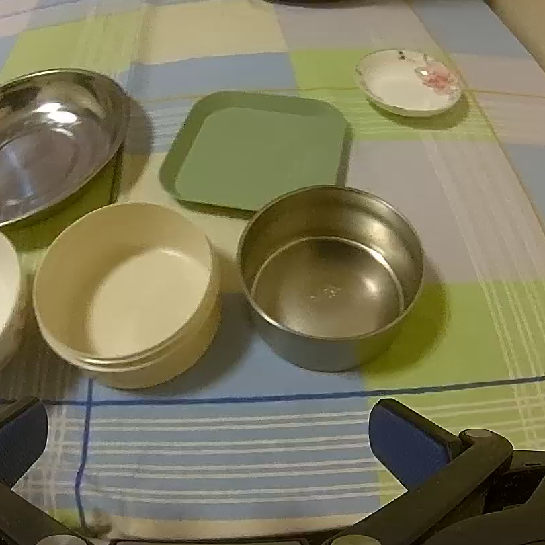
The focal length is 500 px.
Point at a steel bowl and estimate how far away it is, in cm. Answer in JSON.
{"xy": [330, 275], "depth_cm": 34.2}
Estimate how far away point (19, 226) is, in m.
0.387
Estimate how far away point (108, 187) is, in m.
0.420
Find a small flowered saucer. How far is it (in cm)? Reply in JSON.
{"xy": [409, 81], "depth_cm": 44.4}
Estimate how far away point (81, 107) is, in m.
0.465
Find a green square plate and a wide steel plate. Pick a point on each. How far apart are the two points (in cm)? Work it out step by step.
Green square plate: pixel (257, 150), depth ≈ 41.6 cm
Wide steel plate: pixel (21, 147), depth ≈ 46.3 cm
Offset in the image plane ≈ 22.7 cm
Depth offset = 46.3 - 41.6 = 4.7 cm
Straight-line distance = sqrt(offset in the image plane^2 + depth offset^2) = sqrt(22.7^2 + 4.7^2) = 23.2 cm
